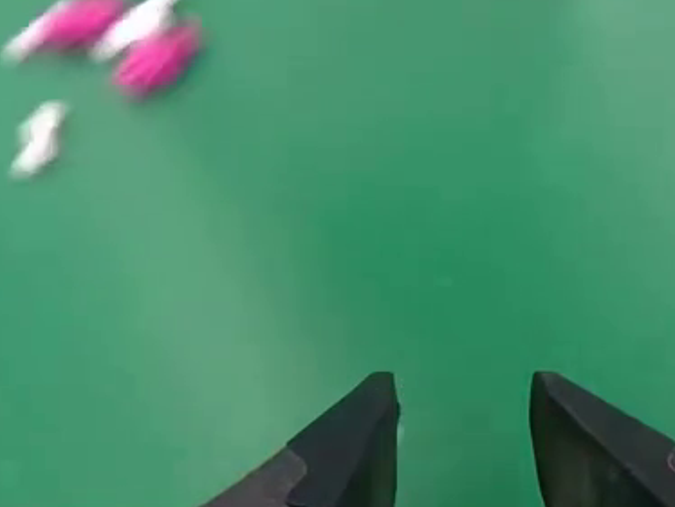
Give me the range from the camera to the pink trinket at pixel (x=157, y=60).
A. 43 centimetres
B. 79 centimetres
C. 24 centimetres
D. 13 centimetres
C.
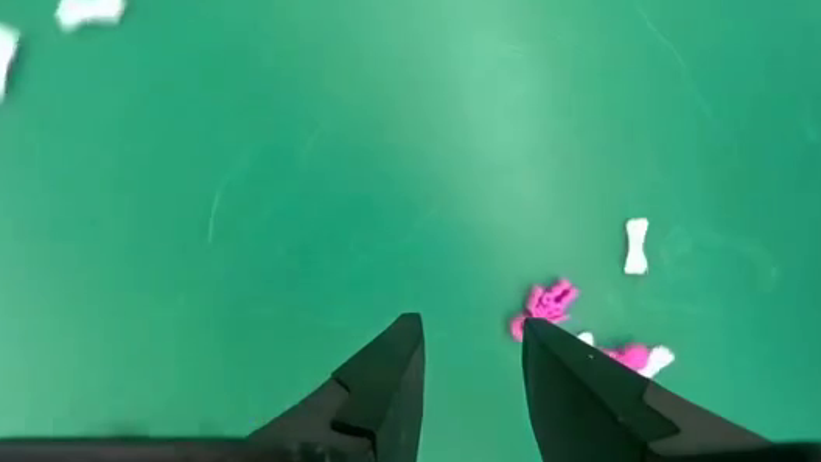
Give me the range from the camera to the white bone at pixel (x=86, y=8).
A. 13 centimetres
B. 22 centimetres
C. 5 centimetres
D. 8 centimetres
B.
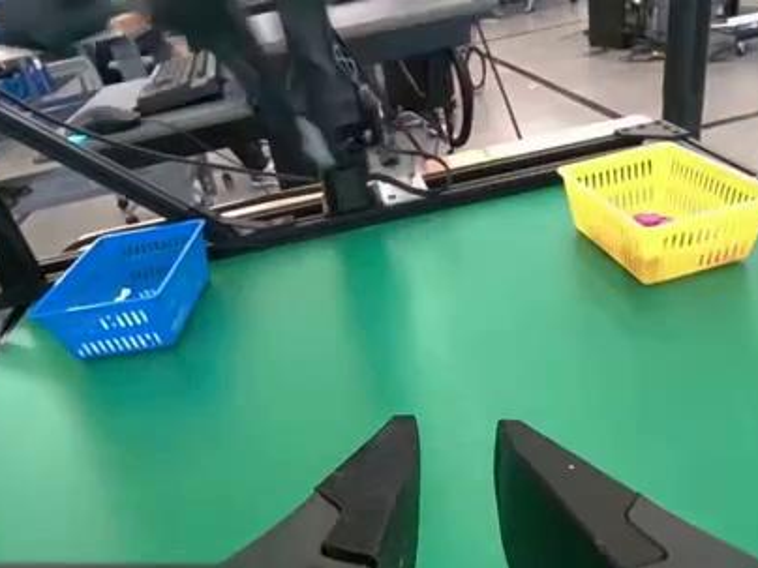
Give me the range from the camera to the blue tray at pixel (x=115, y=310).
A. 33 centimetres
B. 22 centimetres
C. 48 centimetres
C.
